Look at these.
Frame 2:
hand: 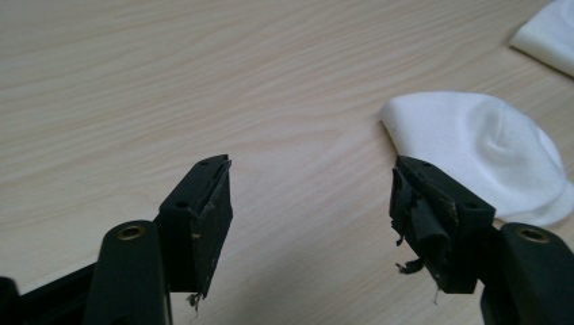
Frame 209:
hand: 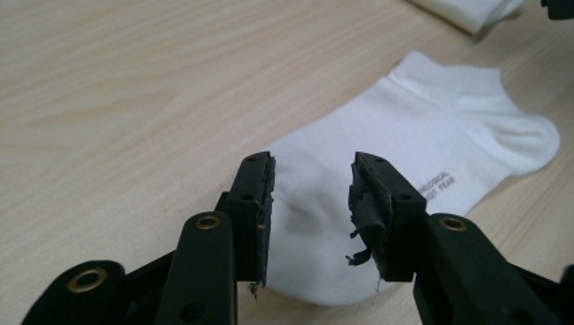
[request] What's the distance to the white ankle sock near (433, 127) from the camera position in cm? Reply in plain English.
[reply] Roughly 16 cm from the viewpoint.
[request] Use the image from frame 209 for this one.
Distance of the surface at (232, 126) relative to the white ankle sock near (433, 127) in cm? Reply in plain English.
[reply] Looks like 11 cm.
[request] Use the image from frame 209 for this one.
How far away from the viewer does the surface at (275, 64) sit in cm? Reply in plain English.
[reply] 18 cm from the camera.
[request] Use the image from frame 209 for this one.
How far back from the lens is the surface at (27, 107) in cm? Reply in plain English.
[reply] 14 cm, roughly.
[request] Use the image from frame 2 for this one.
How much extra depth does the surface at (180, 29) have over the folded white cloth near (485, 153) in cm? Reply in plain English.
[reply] By about 7 cm.
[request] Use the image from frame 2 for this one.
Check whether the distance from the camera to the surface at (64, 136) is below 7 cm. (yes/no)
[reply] No
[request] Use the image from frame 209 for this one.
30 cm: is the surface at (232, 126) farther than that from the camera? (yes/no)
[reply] No
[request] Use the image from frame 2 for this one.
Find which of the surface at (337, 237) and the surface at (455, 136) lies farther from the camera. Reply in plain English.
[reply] The farther one is the surface at (455, 136).
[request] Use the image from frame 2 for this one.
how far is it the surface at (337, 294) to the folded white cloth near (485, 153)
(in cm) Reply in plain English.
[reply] Around 11 cm, point to point.
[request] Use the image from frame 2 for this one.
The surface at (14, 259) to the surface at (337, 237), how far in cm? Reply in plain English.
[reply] I get 15 cm.
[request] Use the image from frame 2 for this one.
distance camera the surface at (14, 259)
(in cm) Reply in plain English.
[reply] About 13 cm from the camera.
